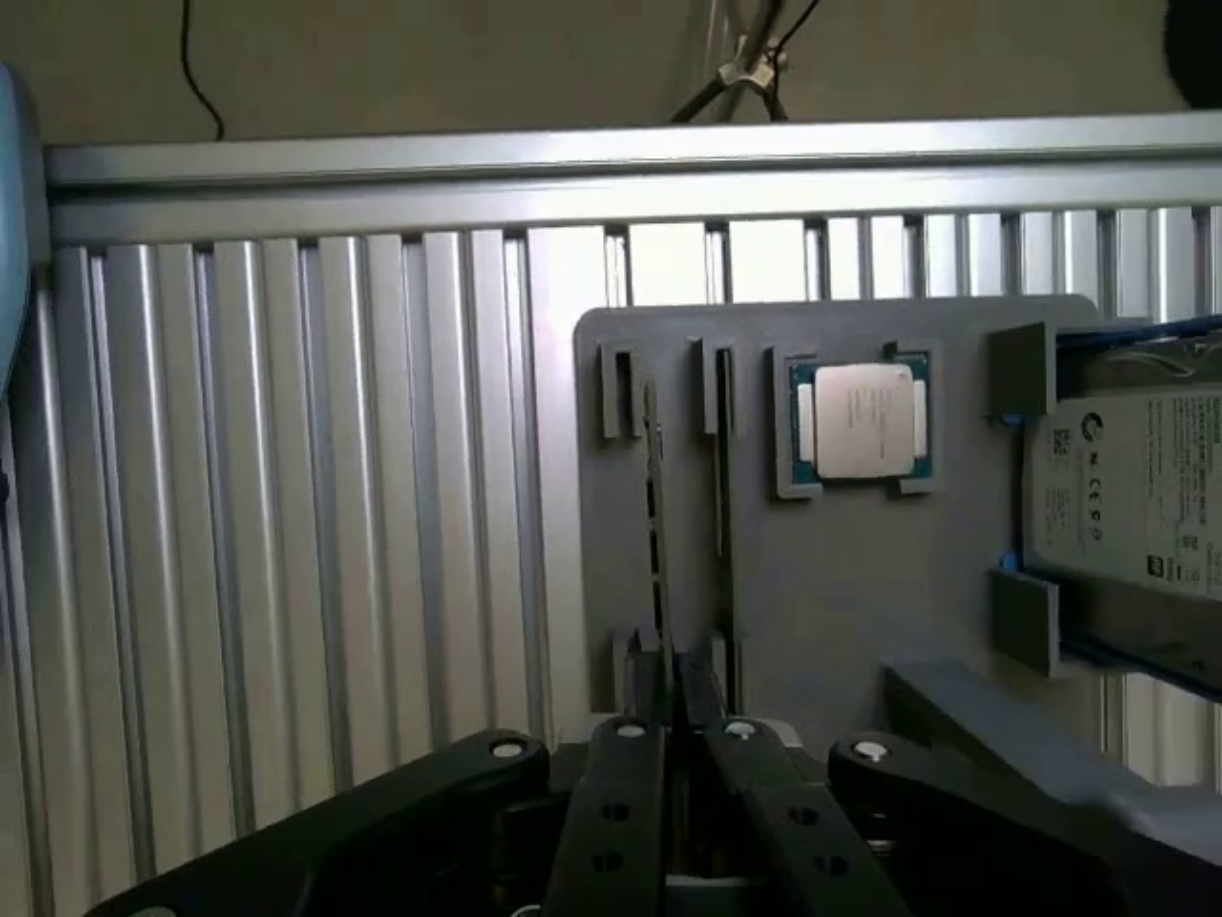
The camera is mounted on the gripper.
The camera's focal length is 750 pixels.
A gripper closing on the square silver processor needs an opening of about 4 cm.
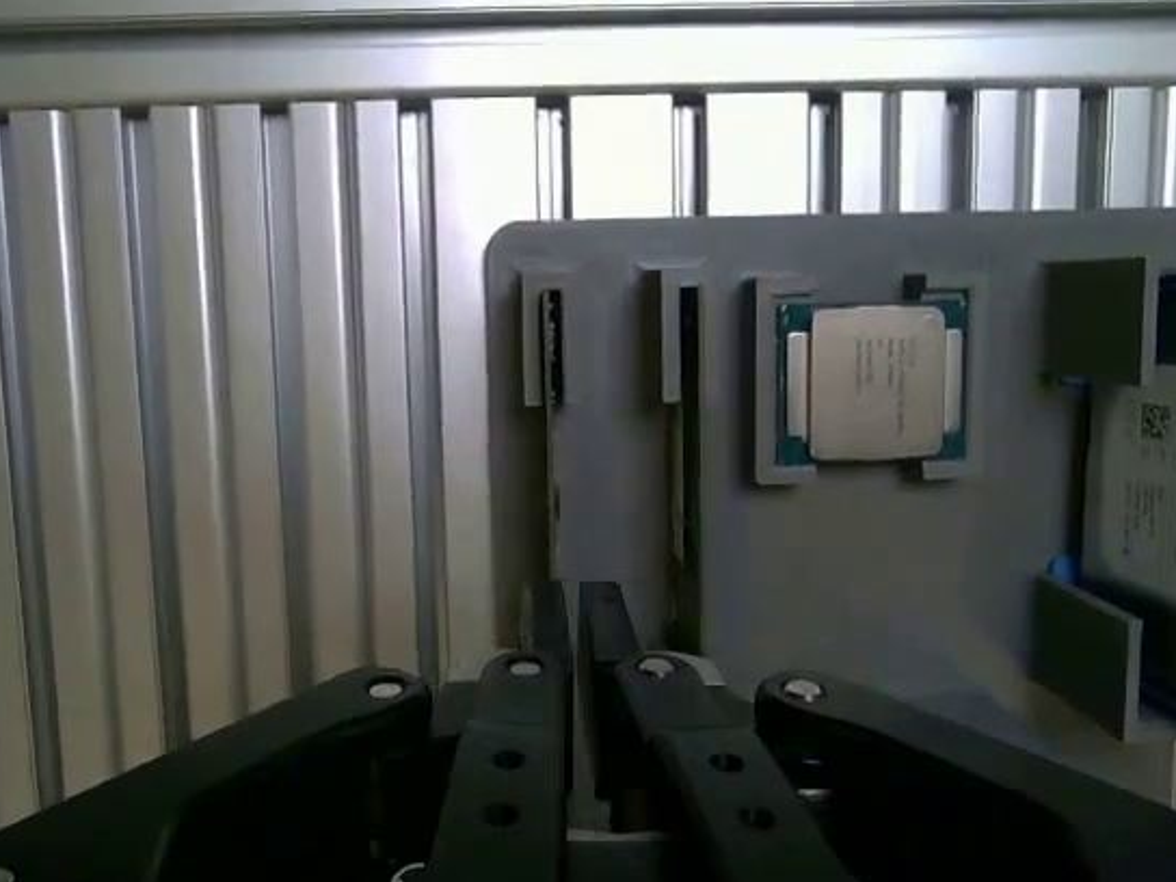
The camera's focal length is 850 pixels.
A gripper closing on the square silver processor chip needs an opening of about 4 cm.
